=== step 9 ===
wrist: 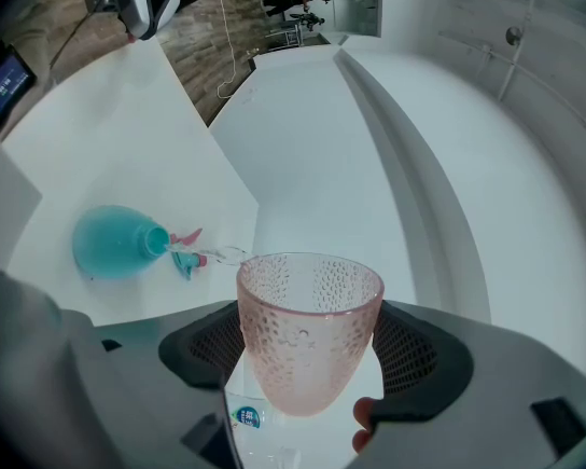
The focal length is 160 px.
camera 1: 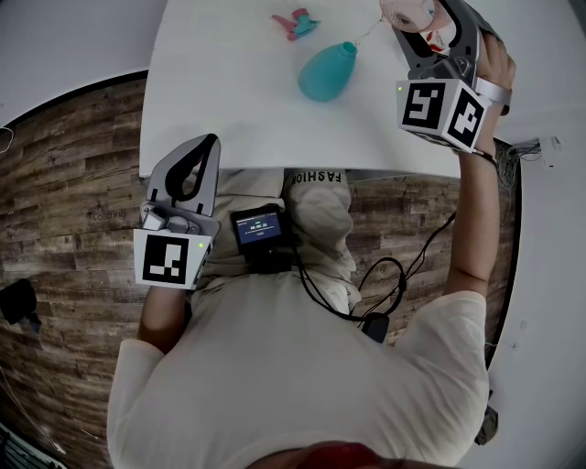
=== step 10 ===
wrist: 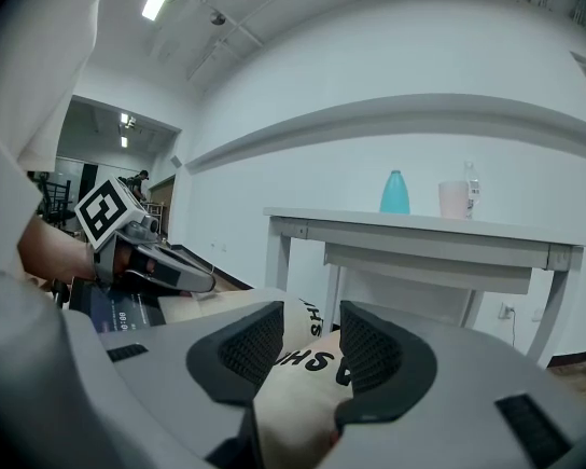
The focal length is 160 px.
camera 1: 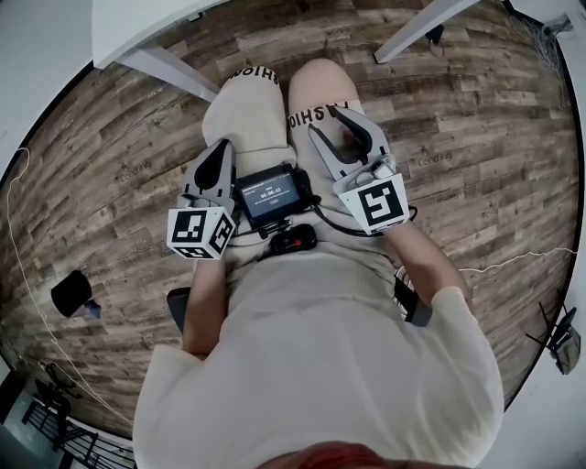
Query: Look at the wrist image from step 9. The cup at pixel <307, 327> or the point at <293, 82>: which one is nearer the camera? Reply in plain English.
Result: The cup at pixel <307, 327>, it seems.
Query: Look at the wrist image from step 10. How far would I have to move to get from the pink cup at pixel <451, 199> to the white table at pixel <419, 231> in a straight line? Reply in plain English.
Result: The distance is about 160 millimeters.
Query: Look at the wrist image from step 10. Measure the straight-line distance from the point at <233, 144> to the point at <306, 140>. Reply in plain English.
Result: Roughly 920 millimeters.
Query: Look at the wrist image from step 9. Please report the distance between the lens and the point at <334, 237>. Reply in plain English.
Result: Estimated at 601 millimeters.
